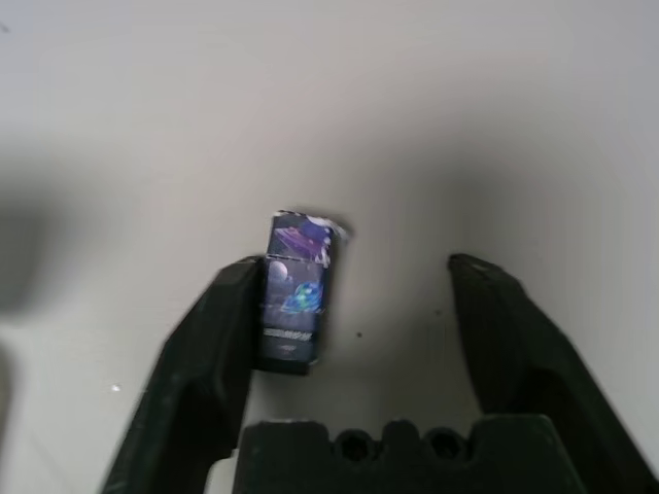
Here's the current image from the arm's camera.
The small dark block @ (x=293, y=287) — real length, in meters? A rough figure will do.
0.04 meters
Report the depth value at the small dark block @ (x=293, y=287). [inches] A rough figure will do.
4 inches
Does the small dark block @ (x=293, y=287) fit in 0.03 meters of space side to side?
yes
